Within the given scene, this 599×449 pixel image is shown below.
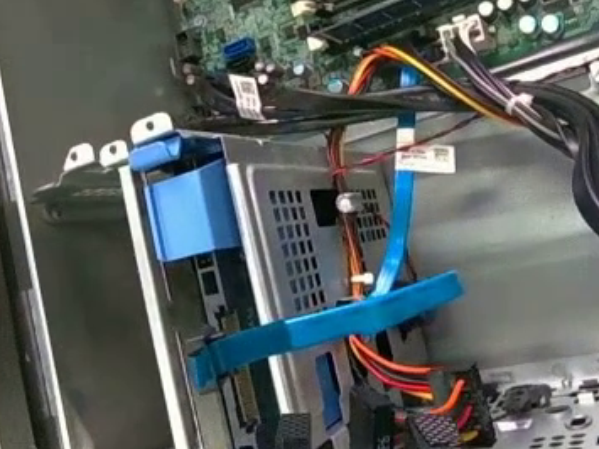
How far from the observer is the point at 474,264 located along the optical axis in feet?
1.11

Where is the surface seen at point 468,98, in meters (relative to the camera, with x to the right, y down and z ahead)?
(0.067, -0.050, 0.262)

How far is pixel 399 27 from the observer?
0.32m

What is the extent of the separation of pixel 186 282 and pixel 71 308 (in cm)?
7.5

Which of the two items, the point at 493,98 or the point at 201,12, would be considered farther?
the point at 201,12

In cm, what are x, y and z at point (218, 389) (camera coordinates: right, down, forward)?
(-2.6, 5.4, 22.4)

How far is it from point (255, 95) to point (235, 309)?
106 mm

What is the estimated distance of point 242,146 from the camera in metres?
0.24

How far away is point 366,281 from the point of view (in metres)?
0.28

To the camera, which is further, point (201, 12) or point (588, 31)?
point (201, 12)

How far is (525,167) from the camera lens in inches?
12.75

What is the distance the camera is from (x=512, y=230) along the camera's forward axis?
0.33 metres

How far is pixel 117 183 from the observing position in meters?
0.28

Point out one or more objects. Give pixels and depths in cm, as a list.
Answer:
- disk [189, 210]: 22.1 cm

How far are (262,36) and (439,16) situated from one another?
10.3 centimetres

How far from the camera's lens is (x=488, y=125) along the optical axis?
0.33m

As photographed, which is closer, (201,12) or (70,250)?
(70,250)

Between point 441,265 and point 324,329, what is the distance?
19.0 centimetres
